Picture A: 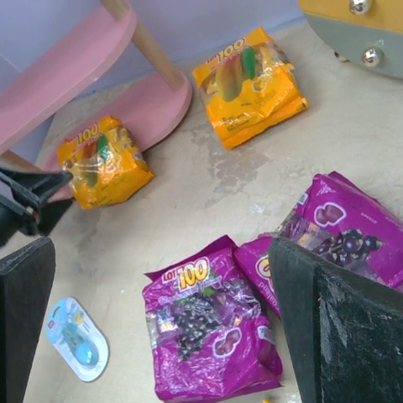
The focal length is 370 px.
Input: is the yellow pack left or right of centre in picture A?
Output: left
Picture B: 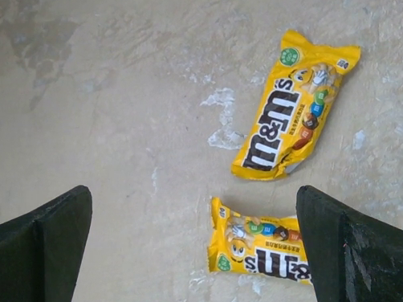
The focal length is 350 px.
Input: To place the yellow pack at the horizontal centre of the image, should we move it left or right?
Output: left
